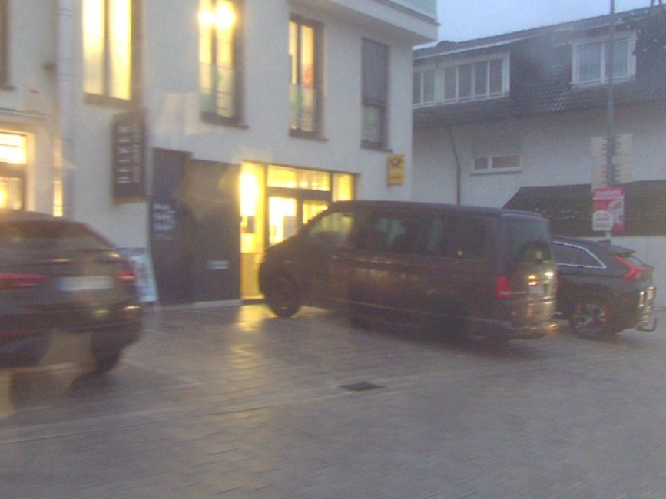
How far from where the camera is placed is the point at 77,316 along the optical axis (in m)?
5.99

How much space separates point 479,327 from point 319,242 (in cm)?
297

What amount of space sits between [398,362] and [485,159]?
21675mm

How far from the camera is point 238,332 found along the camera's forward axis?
10134 mm

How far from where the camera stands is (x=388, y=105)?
61.7 ft

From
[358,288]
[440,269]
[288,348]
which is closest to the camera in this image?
[288,348]

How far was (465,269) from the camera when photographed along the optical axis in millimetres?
10611

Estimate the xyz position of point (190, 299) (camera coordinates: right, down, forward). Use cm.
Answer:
(-259, 87, 1360)

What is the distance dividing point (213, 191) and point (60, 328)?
27.4 ft

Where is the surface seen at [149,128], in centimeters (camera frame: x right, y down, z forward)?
(-288, -183, 1172)

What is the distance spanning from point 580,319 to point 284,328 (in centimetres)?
569

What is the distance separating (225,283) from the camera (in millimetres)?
14247

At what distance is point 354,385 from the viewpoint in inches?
308

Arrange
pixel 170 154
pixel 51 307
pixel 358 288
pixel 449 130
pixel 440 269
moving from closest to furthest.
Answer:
pixel 51 307 → pixel 440 269 → pixel 358 288 → pixel 170 154 → pixel 449 130

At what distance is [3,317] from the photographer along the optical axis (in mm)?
5615

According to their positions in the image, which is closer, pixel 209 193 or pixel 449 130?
pixel 209 193

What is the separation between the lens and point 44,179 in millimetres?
11238

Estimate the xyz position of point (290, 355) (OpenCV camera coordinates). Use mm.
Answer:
(-507, 1194, 8953)

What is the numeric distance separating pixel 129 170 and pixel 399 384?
622cm

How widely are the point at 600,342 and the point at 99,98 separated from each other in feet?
29.4

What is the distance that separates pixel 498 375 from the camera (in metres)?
8.89

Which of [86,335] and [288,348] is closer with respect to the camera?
[86,335]

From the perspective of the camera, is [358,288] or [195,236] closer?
[358,288]
